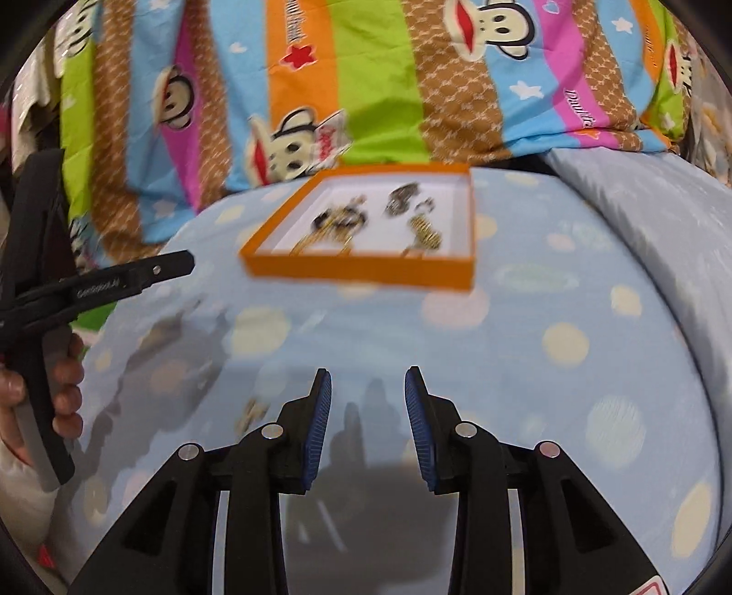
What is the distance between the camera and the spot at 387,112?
about 40.8cm
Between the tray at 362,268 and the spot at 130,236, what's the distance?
about 61.2cm
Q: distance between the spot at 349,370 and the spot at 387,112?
about 44.7cm
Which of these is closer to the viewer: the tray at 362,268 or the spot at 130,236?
the tray at 362,268
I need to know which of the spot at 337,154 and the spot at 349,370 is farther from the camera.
the spot at 337,154
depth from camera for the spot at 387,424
about 14.6cm
